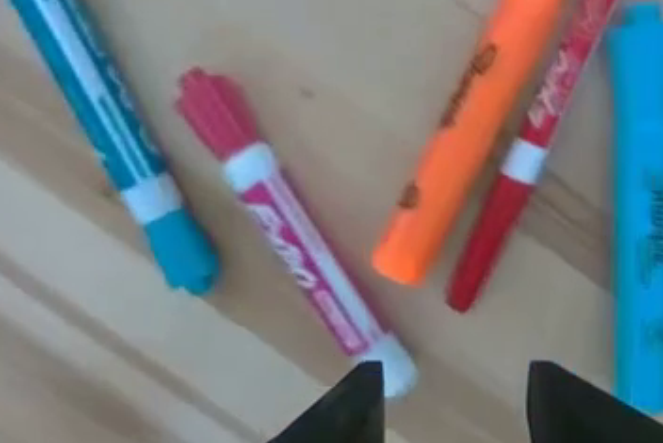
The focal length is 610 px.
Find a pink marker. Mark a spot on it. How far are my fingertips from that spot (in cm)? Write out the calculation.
Where the fingertips would meet: pixel (456, 381), depth ≈ 10.9 cm
Pink marker: pixel (287, 232), depth ≈ 19.1 cm
Forward = object depth - fingertip depth = 19.1 - 10.9 = 8.2 cm
Right of the fingertips ≈ -4.5 cm
Down from the fingertips ≈ -3.2 cm
Straight-line distance = sqrt(forward^2 + right^2 + down^2) = sqrt(8.2^2 + (-4.5)^2 + (-3.2)^2) = 9.9 cm
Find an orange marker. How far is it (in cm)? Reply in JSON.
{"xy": [481, 108], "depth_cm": 16.9}
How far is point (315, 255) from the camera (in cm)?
19.3
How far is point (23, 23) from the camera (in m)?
0.183
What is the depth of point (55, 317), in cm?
23.8
